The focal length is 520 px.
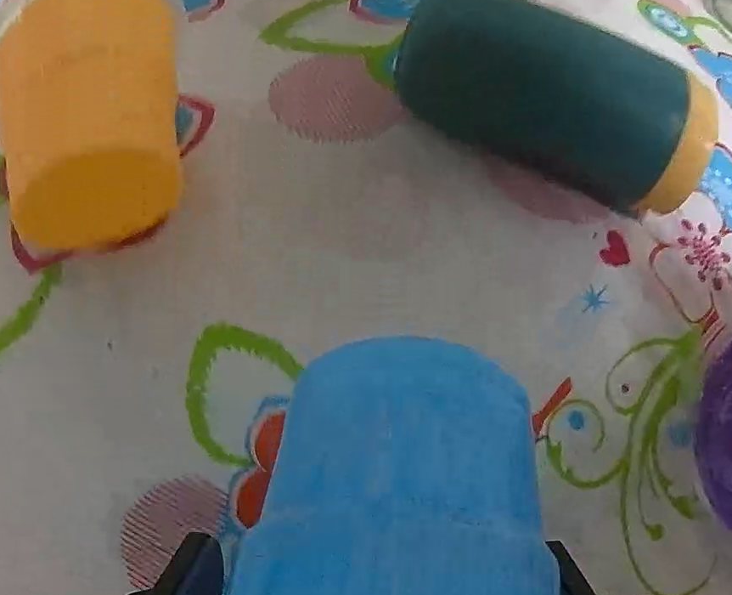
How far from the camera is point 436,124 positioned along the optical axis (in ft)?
0.614

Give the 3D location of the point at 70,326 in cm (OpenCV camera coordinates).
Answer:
(-9.3, 0.5, 14.6)

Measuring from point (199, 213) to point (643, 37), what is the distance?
0.288 meters

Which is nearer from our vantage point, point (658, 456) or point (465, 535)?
point (465, 535)

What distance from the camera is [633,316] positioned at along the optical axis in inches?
6.55

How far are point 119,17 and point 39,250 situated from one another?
3.29 inches

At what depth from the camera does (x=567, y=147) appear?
0.537 feet

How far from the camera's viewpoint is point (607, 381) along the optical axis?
0.504 ft

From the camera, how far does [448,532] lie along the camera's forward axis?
6.9cm

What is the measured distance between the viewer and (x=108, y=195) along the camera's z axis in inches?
5.47

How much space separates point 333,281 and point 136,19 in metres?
0.108

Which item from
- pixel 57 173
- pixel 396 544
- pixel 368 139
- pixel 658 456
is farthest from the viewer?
pixel 368 139

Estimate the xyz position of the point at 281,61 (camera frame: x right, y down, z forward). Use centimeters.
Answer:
(-3.6, -10.5, 21.1)

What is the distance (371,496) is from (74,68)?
0.139 metres

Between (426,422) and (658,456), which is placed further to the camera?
(658,456)

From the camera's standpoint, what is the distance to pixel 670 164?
149 mm

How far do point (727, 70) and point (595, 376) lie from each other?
0.291 m

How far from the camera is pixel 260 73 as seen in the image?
20.6cm

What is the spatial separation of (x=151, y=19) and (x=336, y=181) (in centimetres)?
8.7

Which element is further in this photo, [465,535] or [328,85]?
[328,85]

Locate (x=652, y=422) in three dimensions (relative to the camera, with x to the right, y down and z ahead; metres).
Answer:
(0.094, 0.037, 0.149)

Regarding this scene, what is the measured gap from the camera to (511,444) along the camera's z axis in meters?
0.086

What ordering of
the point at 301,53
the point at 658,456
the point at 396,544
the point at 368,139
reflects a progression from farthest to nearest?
the point at 301,53
the point at 368,139
the point at 658,456
the point at 396,544
